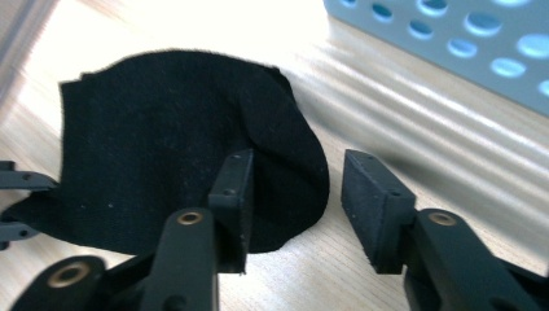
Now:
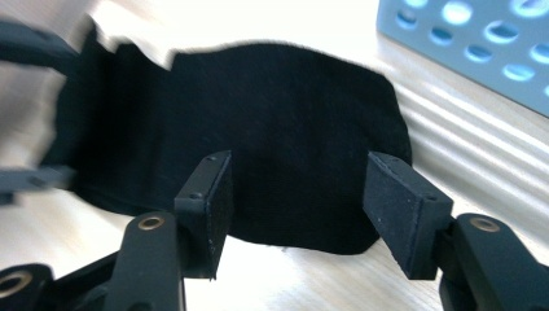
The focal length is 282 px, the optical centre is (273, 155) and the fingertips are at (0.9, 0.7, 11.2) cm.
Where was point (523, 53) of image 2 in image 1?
[459, 26]
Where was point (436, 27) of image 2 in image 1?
[375, 4]
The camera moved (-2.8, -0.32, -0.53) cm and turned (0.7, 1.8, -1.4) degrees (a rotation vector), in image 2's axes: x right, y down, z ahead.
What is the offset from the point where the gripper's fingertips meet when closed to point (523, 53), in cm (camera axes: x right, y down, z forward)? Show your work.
In image 1: (459, 26)
Lens distortion: small
Corrected for the turn = (459, 26) rotated by (-0.7, -1.8, 1.4) degrees = (449, 37)
Disparity in x = 449 - 523 = -74 px
Pixels from centre = 449 - 273 = 176 px
Depth = (focal length * move right - pixels from centre * move ahead) / disparity = (282 * (-2.8) - 176 * (-0.53)) / (-74) = (-789.6 - (-93.28)) / (-74) = -696.32 / (-74) = 9.4 cm
Right of the camera = (x - centre x) * depth / focal length = (523 - 273) * 9.4 / 282 = 8.3 cm
Down from the camera = (y - centre y) * depth / focal length = (53 - 155) * 9.4 / 282 = -3.4 cm
Offset = (right, down, depth) - fingertips = (8.3, -3.4, 9.4) - (0.9, 0.7, 11.2) = (7.4, -4.1, -1.8) cm
Between the fingers? no
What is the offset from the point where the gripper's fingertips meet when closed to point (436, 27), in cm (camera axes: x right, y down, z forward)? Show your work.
In image 1: (375, 4)
Lens distortion: small
Corrected for the turn = (375, 4) rotated by (-0.7, -1.8, 1.4) degrees = (368, 12)
Disparity in x = 368 - 436 = -68 px
Pixels from centre = 368 - 273 = 95 px
Depth = (focal length * move right - pixels from centre * move ahead) / disparity = (282 * (-2.8) - 95 * (-0.53)) / (-68) = (-789.6 - (-50.35)) / (-68) = -739.25 / (-68) = 10.9 cm
Right of the camera = (x - centre x) * depth / focal length = (436 - 273) * 10.9 / 282 = 6.3 cm
Down from the camera = (y - centre y) * depth / focal length = (27 - 155) * 10.9 / 282 = -4.9 cm
Offset = (right, down, depth) - fingertips = (6.3, -4.9, 10.9) - (0.9, 0.7, 11.2) = (5.4, -5.6, -0.3) cm
Between the fingers? no
